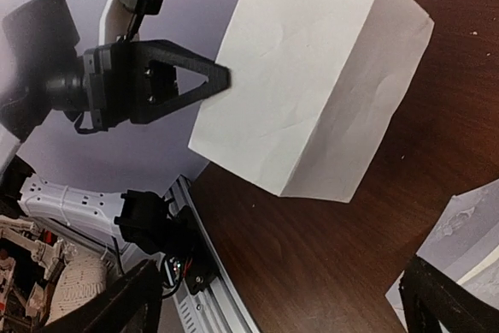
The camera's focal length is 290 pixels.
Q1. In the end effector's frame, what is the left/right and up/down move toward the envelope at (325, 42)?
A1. 3.1 cm right; 6.2 cm up

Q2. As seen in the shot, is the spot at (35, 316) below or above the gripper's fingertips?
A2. below

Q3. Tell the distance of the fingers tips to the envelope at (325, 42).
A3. 15.5 cm

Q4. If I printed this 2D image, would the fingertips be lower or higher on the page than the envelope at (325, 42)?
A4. lower

